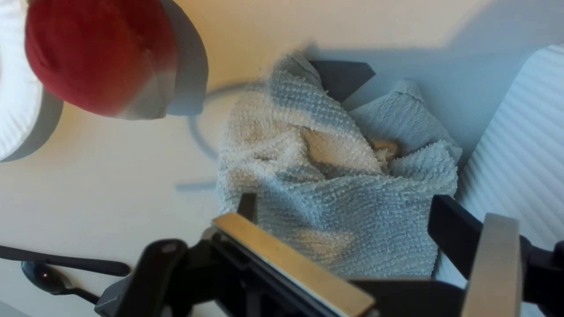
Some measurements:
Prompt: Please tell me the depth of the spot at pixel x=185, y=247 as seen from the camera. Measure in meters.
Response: Roughly 0.105 m

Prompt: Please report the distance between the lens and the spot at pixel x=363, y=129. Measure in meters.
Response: Roughly 0.216 m

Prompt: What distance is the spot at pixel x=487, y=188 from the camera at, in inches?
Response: Roughly 8.0 in

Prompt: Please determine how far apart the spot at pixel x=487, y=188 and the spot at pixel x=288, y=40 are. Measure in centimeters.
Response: Roughly 15.7 cm

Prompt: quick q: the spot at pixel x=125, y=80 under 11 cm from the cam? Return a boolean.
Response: False

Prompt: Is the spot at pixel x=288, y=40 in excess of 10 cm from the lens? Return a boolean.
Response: True

